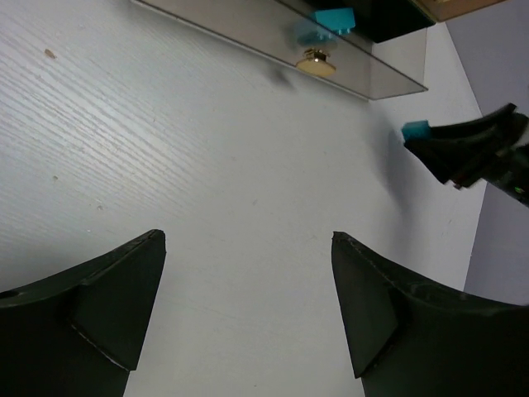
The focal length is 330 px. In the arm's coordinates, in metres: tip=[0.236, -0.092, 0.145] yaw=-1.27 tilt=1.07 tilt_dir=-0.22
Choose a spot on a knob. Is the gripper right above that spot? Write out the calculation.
Knob: pixel (316, 64)
Where the gripper would land: (134, 220)
Error right in the image ≈ 0.144 m
Error up in the image ≈ 0.140 m
Image right, in the arm's axes = (cos(yaw), sin(yaw)) = (cos(-1.27), sin(-1.27)) = (0.296, -0.955)
Image up, in the arm's axes = (-sin(yaw), cos(yaw)) = (0.955, 0.296)
Move = error right × image right + error up × image up = 0.144 × (0.296, -0.955) + 0.140 × (0.955, 0.296) = (0.176, -0.096) m
New position = tip + move = (0.236, -0.092) + (0.176, -0.096) = (0.412, -0.188) m
Length of the move = √(0.176² + (-0.096)²) = 0.200 m
Lined up (within 0.02 m)? 0.200 ≥ 0.02, so no
